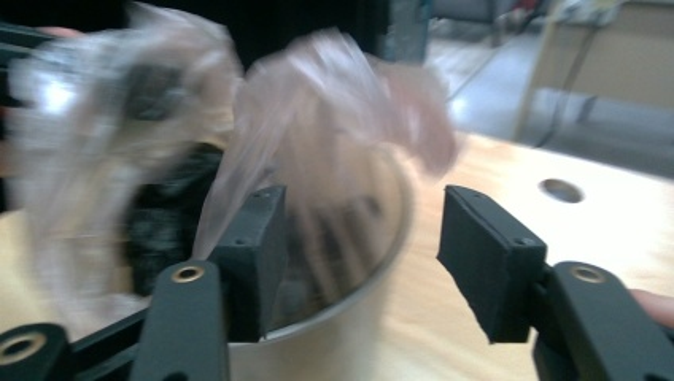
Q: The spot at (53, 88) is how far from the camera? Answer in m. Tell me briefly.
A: Maybe 0.13 m.
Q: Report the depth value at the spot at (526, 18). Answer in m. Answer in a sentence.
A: I'd say 3.08 m.
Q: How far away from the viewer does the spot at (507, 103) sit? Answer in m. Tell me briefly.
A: Roughly 2.03 m.
